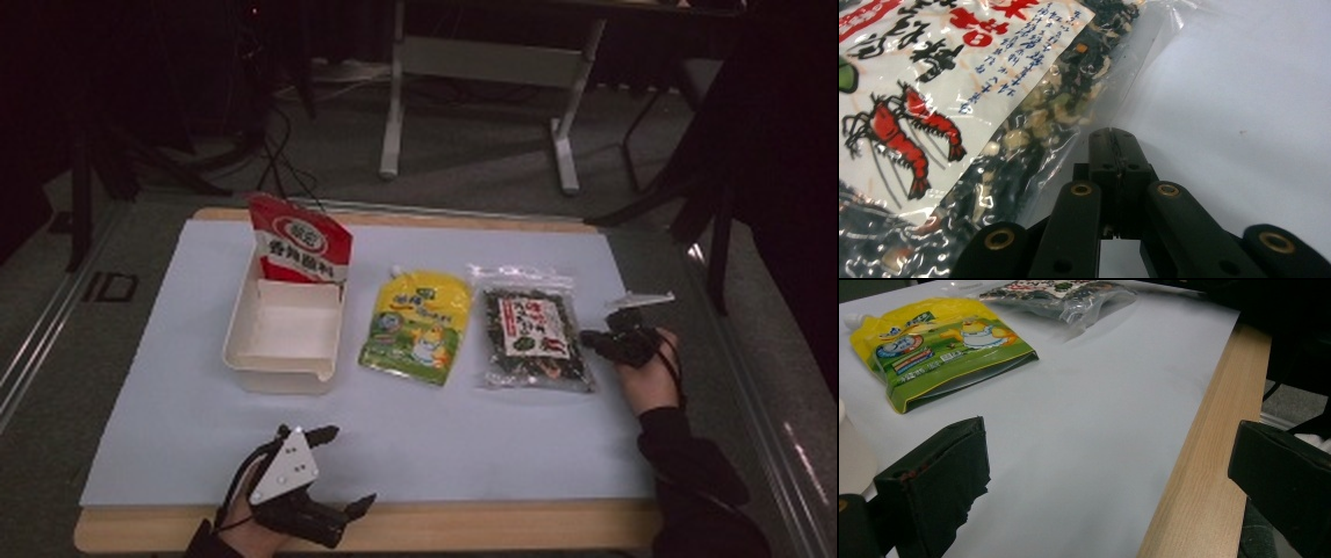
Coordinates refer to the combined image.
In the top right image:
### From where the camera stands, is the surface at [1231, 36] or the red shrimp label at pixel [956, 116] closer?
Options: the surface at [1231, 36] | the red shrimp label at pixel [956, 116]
the red shrimp label at pixel [956, 116]

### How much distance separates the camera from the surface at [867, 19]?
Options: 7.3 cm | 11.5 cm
11.5 cm

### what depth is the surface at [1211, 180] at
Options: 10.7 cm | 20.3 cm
10.7 cm

